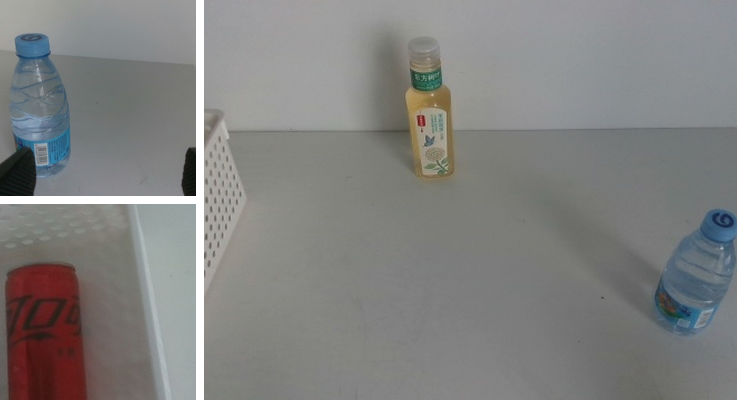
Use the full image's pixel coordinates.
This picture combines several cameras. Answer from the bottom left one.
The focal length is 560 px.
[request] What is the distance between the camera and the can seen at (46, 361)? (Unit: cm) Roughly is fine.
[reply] 40 cm
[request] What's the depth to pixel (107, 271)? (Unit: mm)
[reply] 459 mm
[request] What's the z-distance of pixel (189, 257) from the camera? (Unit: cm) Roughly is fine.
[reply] 45 cm
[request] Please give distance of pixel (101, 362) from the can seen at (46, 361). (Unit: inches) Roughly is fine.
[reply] 2 in
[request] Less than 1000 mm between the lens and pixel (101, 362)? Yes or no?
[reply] Yes
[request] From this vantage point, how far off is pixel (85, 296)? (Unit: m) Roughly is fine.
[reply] 0.46 m
